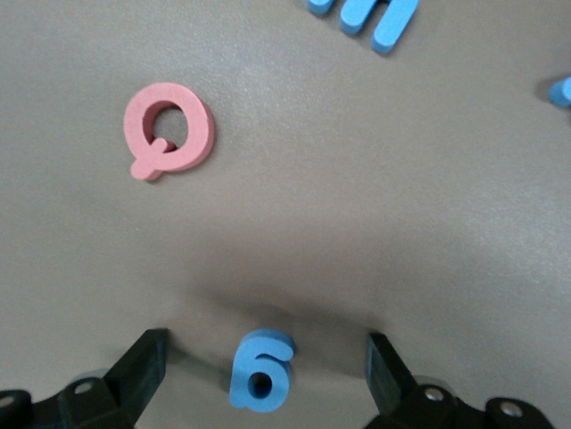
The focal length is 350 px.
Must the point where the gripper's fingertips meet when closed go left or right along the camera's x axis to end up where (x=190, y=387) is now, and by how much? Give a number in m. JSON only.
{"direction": "left", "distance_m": 0.032}

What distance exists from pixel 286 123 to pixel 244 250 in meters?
0.052

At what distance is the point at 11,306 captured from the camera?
0.481 ft

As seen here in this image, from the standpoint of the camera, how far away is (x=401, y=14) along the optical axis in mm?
118

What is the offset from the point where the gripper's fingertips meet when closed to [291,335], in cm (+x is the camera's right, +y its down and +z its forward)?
(1.2, -1.4, -2.2)

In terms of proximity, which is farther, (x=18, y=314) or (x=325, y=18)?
(x=18, y=314)

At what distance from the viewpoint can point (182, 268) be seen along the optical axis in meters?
0.141

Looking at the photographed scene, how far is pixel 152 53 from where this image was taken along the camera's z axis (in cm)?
13.1

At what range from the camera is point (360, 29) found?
12.6 centimetres

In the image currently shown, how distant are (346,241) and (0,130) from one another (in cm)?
14.5

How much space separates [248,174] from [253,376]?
8.3cm

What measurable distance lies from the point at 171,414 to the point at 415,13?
18.8 cm

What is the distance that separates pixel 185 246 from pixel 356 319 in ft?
0.246

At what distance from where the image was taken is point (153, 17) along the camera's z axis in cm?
12.9

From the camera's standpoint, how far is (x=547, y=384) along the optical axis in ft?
0.453

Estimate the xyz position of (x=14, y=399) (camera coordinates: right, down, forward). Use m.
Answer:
(-0.082, 0.054, 0.104)

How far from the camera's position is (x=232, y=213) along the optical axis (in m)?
0.137

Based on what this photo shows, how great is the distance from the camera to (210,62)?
130mm

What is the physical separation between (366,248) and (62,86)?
0.442ft

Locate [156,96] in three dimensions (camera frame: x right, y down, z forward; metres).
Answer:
(-0.048, -0.045, 0.126)

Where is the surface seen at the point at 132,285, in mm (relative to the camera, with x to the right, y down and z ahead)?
(-65, 28, 143)

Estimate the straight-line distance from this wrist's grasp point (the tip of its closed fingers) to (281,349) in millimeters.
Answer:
31

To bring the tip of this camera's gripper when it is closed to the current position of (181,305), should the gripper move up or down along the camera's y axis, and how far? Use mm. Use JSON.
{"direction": "up", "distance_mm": 26}
